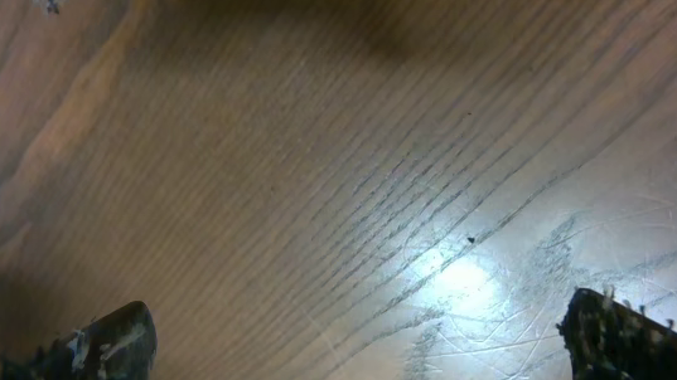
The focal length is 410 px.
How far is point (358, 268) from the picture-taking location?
191 mm

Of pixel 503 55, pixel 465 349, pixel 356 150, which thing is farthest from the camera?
pixel 465 349

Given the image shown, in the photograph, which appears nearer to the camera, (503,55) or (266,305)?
(503,55)

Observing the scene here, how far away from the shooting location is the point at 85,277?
0.220m

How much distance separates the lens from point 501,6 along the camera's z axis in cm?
14.8

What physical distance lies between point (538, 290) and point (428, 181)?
0.071 m

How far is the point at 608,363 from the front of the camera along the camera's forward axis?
7.8cm

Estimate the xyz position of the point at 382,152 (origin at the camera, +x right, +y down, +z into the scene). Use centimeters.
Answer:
(1.9, -1.6, 17.3)

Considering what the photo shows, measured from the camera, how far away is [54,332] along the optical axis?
236mm

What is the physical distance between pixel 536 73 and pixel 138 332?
155 mm

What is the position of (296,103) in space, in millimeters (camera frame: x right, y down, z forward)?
(-17, -36, 172)

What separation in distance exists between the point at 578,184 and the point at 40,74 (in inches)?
9.41

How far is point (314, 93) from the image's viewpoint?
0.170 meters

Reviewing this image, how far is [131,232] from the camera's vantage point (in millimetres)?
206

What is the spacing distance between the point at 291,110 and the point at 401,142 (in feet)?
0.158

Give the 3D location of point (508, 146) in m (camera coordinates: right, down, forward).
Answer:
(0.069, -0.018, 0.163)

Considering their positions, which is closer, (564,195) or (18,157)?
(564,195)

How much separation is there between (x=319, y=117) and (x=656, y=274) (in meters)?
0.158

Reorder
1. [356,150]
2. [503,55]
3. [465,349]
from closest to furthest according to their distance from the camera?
[503,55] → [356,150] → [465,349]

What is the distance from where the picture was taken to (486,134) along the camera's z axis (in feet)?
0.536

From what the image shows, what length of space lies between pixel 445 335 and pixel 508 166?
86 millimetres

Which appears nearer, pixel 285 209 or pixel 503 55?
pixel 503 55

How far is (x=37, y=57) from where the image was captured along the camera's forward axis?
0.607ft
